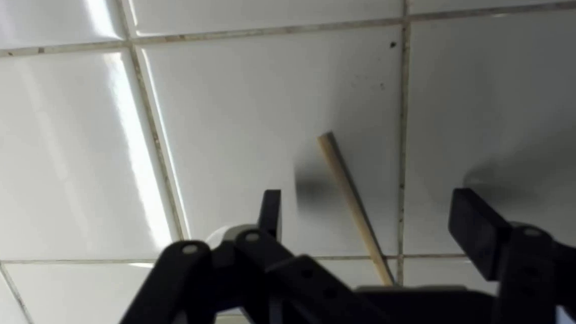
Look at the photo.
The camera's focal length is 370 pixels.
depth of the table @ [226, 127]
(a) 17 cm
(b) 27 cm
-> (a)
The spot at [53, 72] is how far from the camera?
(a) 35 cm
(b) 16 cm
-> (b)
Does the camera see the spot at [21, 317] from a shorter distance than the tan stick @ [354, 202]?
(a) Yes
(b) No
-> (b)
Which sits closer to the camera, the spot at [235, 35] or the spot at [268, 271], in this frame?
(a) the spot at [268, 271]
(b) the spot at [235, 35]
-> (a)
what's the real distance the table @ [226, 127] to the tan stick @ [354, 202]
(a) 7 cm
(b) 3 cm
(c) 14 cm
-> (a)
Of the spot at [43, 151] and the spot at [499, 173], is the latter farther from the camera?
(a) Yes
(b) No
-> (b)
How far from the spot at [235, 35] is the spot at [21, 317]?
(a) 22 cm
(b) 31 cm
-> (a)
